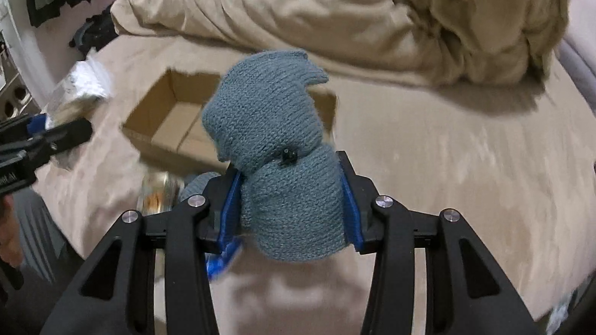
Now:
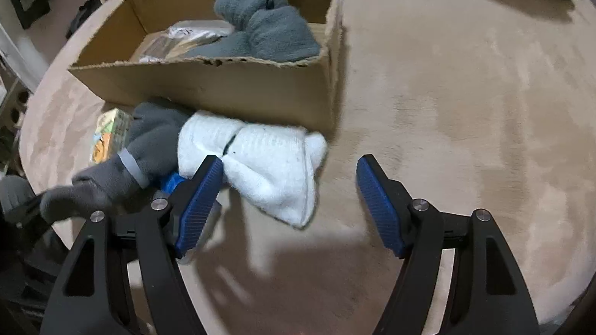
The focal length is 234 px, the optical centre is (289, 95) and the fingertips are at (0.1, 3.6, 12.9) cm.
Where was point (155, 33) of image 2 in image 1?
[186, 105]
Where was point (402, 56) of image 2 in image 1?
[370, 161]
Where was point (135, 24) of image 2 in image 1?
[169, 93]
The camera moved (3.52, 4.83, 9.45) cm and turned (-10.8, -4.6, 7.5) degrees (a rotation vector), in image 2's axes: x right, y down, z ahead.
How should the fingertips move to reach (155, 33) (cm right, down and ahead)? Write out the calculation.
In image 1: (186, 105)
Lens distortion: too large to triangulate
Depth ≈ 25.7 cm
Right of the camera ≈ -17.2 cm
Down from the camera ≈ -7.9 cm
From the fingertips = (right, down, depth) - fingertips = (-17.2, -7.9, 25.7) - (0.1, 3.6, 12.9) = (-17.3, -11.5, 12.8) cm
Between the fingers? no
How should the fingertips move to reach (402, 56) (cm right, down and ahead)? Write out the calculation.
In image 1: (370, 161)
Lens distortion: too large to triangulate
Depth ≈ 17.9 cm
Right of the camera ≈ 9.5 cm
Down from the camera ≈ -3.3 cm
From the fingertips = (right, down, depth) - fingertips = (9.5, -3.3, 17.9) - (0.1, 3.6, 12.9) = (9.4, -6.9, 5.0) cm
Between the fingers? no
